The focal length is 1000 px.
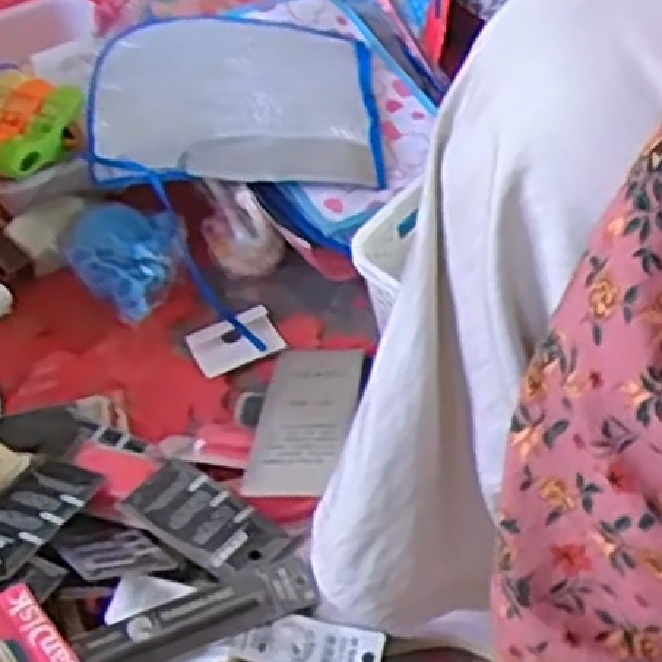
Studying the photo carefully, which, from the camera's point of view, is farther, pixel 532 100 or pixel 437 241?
pixel 437 241

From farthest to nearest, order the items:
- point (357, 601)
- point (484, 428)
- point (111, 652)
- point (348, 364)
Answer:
point (348, 364) → point (111, 652) → point (357, 601) → point (484, 428)

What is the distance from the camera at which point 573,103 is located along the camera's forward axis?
305 mm

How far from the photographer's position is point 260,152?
88.6 cm

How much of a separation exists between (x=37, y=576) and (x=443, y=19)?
669mm

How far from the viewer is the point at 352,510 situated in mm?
486

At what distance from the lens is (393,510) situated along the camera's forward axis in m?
0.476

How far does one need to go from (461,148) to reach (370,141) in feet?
1.936

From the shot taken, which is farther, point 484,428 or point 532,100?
point 484,428

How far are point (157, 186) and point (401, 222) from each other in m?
0.217

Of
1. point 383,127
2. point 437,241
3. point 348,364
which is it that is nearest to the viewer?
point 437,241

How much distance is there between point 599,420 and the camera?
0.980 feet

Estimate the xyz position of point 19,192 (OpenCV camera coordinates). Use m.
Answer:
(-0.274, -0.123, 0.906)

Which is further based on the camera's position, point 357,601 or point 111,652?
point 111,652

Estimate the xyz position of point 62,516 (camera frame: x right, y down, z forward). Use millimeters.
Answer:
(-178, 123, 689)

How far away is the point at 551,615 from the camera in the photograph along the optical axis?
323 mm

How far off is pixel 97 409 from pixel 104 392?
1.9 centimetres

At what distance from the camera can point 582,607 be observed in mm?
327

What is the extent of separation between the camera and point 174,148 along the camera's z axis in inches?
34.55

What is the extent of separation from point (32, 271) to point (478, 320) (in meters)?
0.602

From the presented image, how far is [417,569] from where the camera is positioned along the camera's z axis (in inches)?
20.11

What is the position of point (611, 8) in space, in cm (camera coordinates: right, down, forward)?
(9.0, -10.4, 31.3)

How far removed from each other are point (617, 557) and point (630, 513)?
0.80 inches
